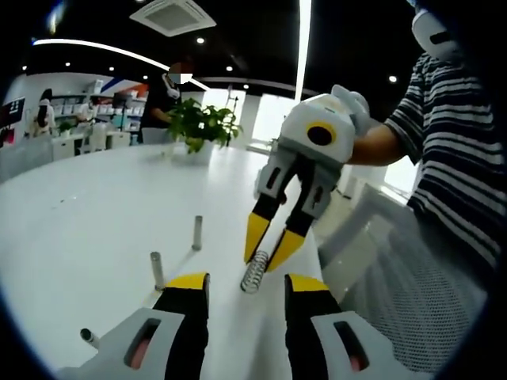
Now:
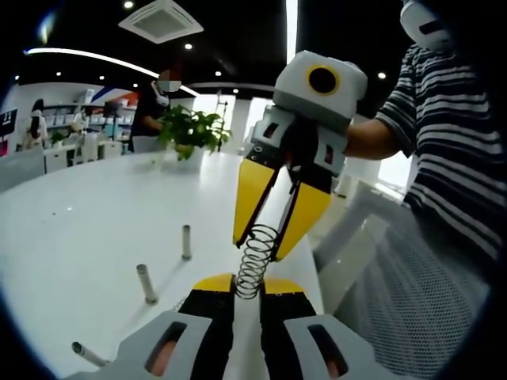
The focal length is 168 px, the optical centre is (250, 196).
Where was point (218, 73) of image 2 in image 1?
[229, 68]
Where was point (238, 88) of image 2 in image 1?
[248, 84]
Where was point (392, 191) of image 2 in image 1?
[396, 195]
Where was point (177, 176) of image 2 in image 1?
[187, 168]
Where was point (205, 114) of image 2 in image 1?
[217, 109]
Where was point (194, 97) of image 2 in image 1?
[204, 91]
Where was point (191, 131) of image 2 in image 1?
[202, 124]
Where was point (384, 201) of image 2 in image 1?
[388, 204]
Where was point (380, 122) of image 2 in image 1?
[388, 128]
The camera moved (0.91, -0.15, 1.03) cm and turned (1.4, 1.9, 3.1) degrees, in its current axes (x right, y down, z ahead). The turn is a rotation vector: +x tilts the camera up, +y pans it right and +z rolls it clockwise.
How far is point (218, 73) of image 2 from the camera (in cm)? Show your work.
Match in image 1: (229, 68)
Lens distortion: too large to triangulate
Depth ≈ 362.5 cm
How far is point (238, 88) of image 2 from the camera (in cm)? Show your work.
Match in image 1: (248, 84)
Lens distortion: too large to triangulate
Depth ≈ 429.4 cm
